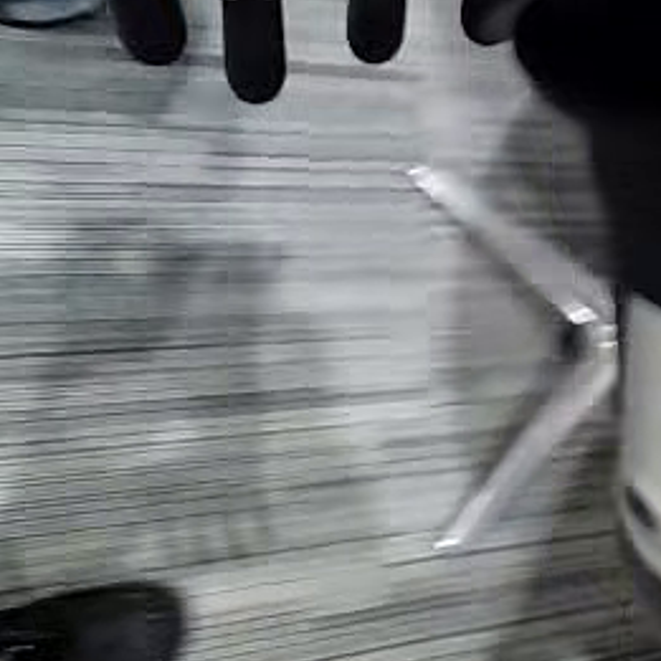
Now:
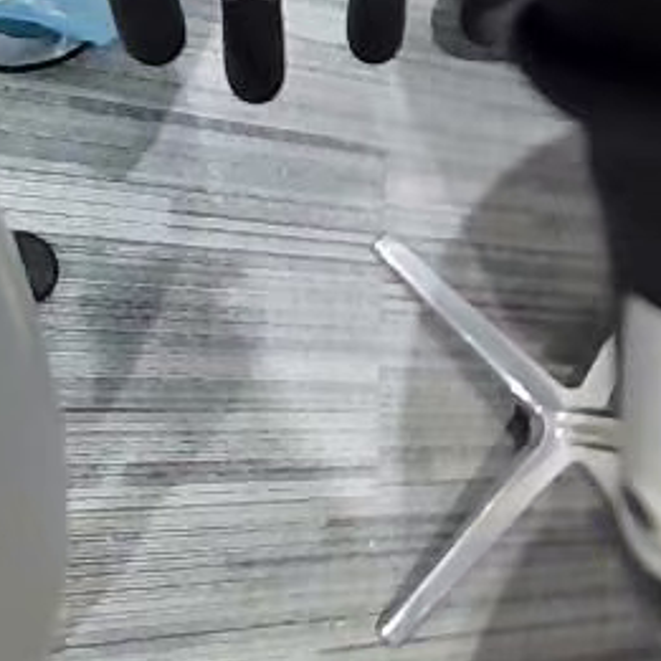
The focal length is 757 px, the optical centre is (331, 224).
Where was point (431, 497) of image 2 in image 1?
[484, 414]
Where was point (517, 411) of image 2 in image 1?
[564, 328]
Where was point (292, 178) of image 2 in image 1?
[324, 112]
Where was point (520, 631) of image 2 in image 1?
[581, 539]
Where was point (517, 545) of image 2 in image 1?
[574, 457]
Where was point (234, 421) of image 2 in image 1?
[284, 352]
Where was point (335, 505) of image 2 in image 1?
[390, 427]
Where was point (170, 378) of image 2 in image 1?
[220, 315]
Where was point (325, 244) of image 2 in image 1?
[361, 175]
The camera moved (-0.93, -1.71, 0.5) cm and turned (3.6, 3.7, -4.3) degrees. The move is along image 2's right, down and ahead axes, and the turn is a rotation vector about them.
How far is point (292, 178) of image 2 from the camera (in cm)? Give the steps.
In image 1: (324, 112)
Lens distortion: small
Without the rotation = (324, 112) rotated by (-3.6, -3.7, 4.3) degrees = (282, 158)
Parallax in y = 158 − 178 = -20 px
Pixels from centre = 158 − 224 = -66 px
Depth = (focal length × move down − pixels from centre × move ahead) / parallax = (757 × (-1.71) − (-66) × 0.5) / (-20) = (-1294.47 − (-33)) / (-20) = -1261.47 / (-20) = 63.1 cm
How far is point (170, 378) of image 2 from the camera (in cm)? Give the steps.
In image 1: (220, 315)
Lens distortion: small
Without the rotation = (220, 315) rotated by (-3.6, -3.7, 4.3) degrees = (160, 354)
Parallax in y = 354 − 378 = -24 px
Pixels from centre = 354 − 224 = 130 px
Depth = (focal length × move down − pixels from centre × move ahead) / parallax = (757 × (-1.71) − 130 × 0.5) / (-24) = (-1294.47 − 65) / (-24) = -1359.47 / (-24) = 56.6 cm
